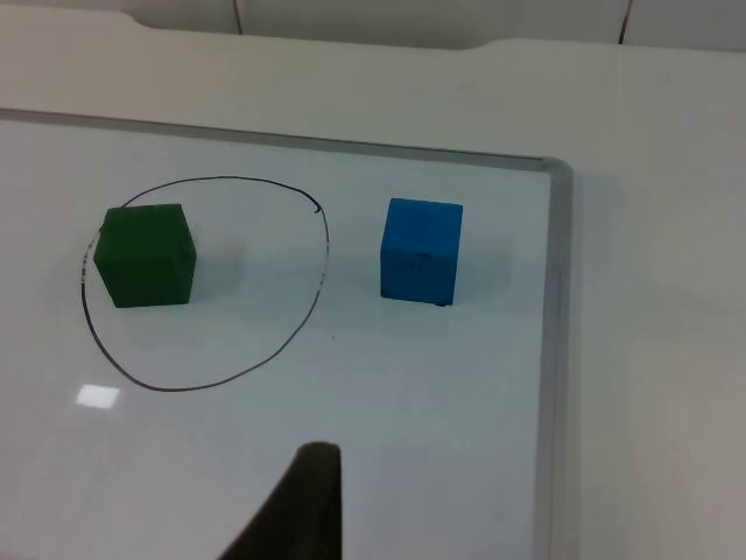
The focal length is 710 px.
check: width of the green cube at (146, 253) < 5 cm? No
check: width of the blue cube at (420, 249) < 3 cm? No
Quick one: depth of the blue cube at (420, 249), in cm? 43.9 cm
From this vantage point, how far off is the green cube at (146, 253), in cm? 44.8 cm
How far apart, point to point, are the green cube at (146, 253) and the blue cube at (420, 249), in cm? 17.2 cm
